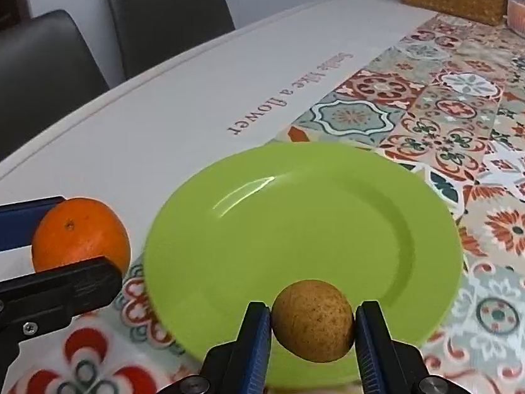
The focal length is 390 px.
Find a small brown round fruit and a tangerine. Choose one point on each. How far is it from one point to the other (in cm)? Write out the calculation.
Small brown round fruit: pixel (314, 319), depth ~ 11.2 cm
Tangerine: pixel (80, 237), depth ~ 12.2 cm
Gap in the image plane ~ 8.7 cm
Depth gap = 12.2 - 11.2 = 1.0 cm
Distance = sqrt(gap in the image plane**2 + depth gap**2) = sqrt(8.7**2 + 1.0**2) = 8.8 cm
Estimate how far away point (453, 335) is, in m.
0.23
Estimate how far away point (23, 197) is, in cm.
33.2
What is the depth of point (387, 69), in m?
0.53
